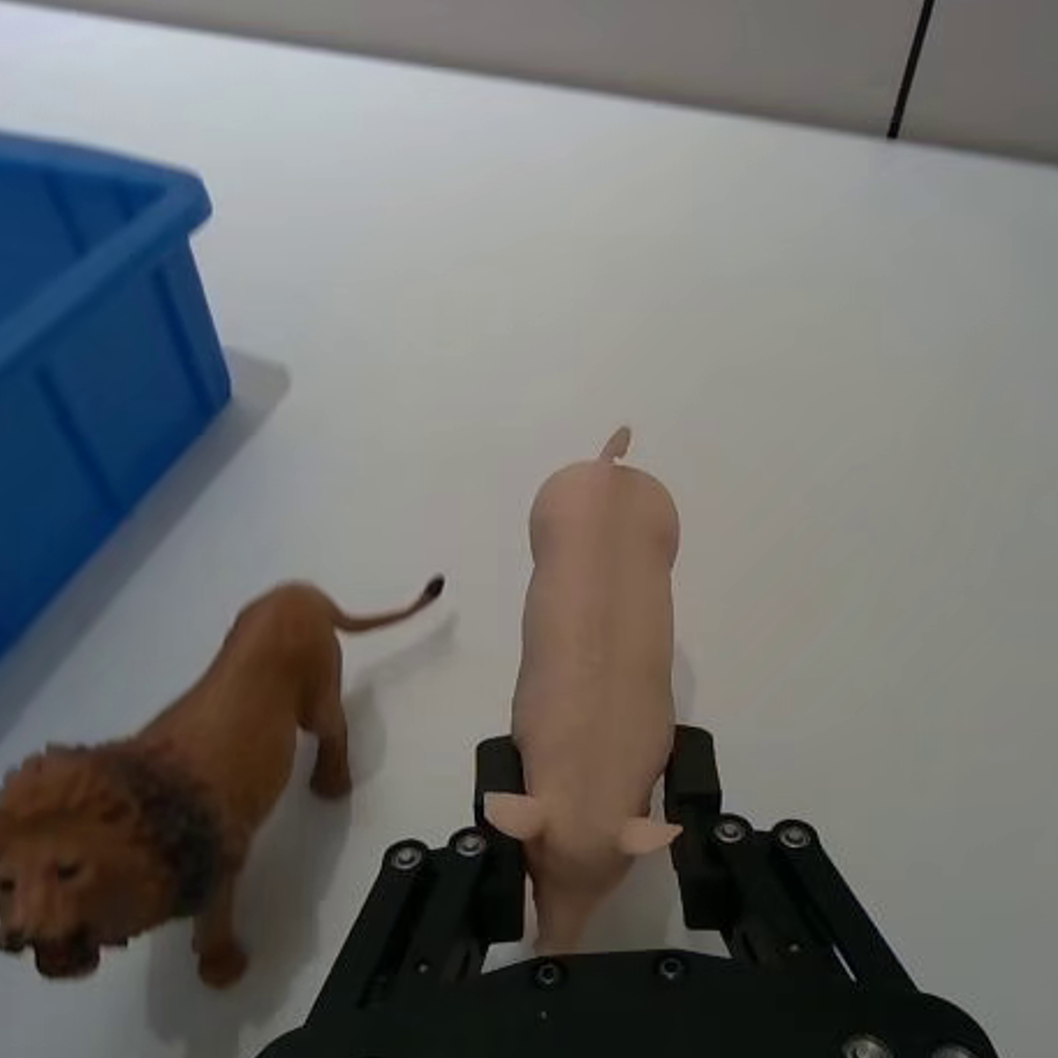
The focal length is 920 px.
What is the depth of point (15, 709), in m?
0.221
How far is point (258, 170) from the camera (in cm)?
40.1
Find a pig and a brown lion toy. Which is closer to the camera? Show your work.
Pig: at (596, 698), depth ~ 15.6 cm
Brown lion toy: at (121, 836), depth ~ 13.4 cm
Depths: 13.4 < 15.6
Answer: brown lion toy
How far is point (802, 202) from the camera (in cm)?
38.4
